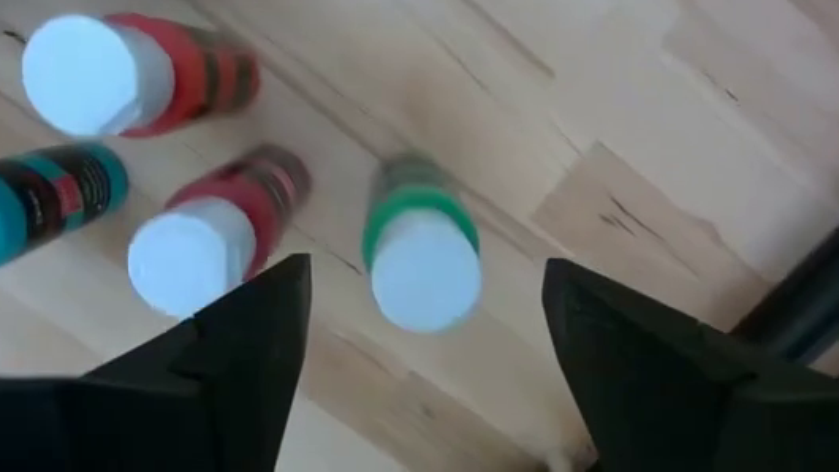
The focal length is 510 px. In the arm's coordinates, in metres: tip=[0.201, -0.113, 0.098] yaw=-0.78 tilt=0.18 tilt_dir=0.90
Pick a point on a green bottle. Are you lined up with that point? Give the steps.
Green bottle: at (420, 244)
Going straight down, the gripper lands at: (428, 253)
Gap right in the image ≈ -0.002 m
Gap up in the image ≈ 0.002 m
Image right, in the arm's axes = (cos(yaw), sin(yaw)) = (cos(-0.78), sin(-0.78)) = (0.711, -0.703)
Image up, in the arm's axes = (-sin(yaw), cos(yaw)) = (0.703, 0.711)
Move = gap right × image right + gap up × image up = -0.002 × (0.711, -0.703) + 0.002 × (0.703, 0.711) = (0.000, 0.003) m
New position = tip + move = (0.201, -0.113) + (0.000, 0.003) = (0.201, -0.110) m
Distance to move = √(0.000² + 0.003²) = 0.003 m
Lined up (within 0.02 m)? 0.003 < 0.02, so yes
